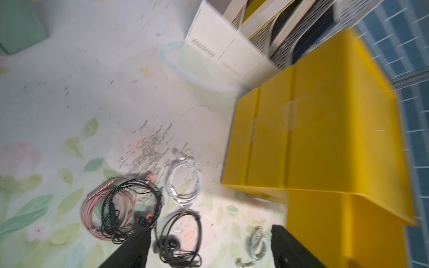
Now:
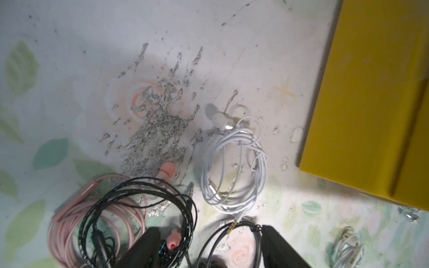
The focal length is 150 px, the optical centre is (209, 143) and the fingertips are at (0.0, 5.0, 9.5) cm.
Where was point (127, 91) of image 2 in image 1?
[135, 139]
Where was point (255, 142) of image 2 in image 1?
[195, 166]
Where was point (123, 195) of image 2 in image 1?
[128, 185]
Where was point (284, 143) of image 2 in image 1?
[213, 170]
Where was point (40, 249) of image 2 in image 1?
[74, 216]
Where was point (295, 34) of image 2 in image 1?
[215, 120]
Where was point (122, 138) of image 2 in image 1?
[129, 160]
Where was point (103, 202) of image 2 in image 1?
[117, 188]
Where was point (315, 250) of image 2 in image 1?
[238, 241]
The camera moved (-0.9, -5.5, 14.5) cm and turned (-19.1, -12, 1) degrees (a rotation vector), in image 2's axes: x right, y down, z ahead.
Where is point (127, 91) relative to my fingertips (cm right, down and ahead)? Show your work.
Match in image 1: (135, 139)
Lens distortion: small
With the camera's turn undone = (135, 139) rotated by (19.1, 12, -1) degrees = (167, 90)
Disparity in x = 167 - 127 = 40 px
Pixels from centre = 167 - 209 = -42 px
Depth = (focal length * move right - pixels from centre * move ahead) / disparity = (150 * (-0.9) - (-42) * 14.5) / 40 = (-135 - (-609)) / 40 = 474 / 40 = 11.8 cm
Right of the camera ≈ -6.5 cm
Down from the camera ≈ -3.9 cm
From the fingertips = (right, down, depth) - fingertips = (-6.5, -3.9, 11.8) - (0.0, 5.0, 9.5) = (-6.5, -8.9, 2.3) cm
Between the fingers? no
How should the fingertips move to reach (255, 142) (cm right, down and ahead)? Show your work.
Match in image 1: (195, 166)
Lens distortion: small
With the camera's turn undone = (195, 166) rotated by (19.1, 12, -1) degrees = (227, 115)
Disparity in x = 227 - 255 = -28 px
Pixels from centre = 227 - 209 = 18 px
Depth = (focal length * move right - pixels from centre * move ahead) / disparity = (150 * (-0.9) - 18 * 14.5) / (-28) = (-135 - 261) / (-28) = -396 / (-28) = 14.1 cm
Right of the camera = (x - centre x) * depth / focal length = (255 - 209) * 14.1 / 150 = 4.3 cm
Down from the camera = (y - centre y) * depth / focal length = (142 - 143) * 14.1 / 150 = -0.1 cm
From the fingertips = (right, down, depth) - fingertips = (4.3, -0.1, 14.1) - (0.0, 5.0, 9.5) = (4.3, -5.1, 4.6) cm
Between the fingers? no
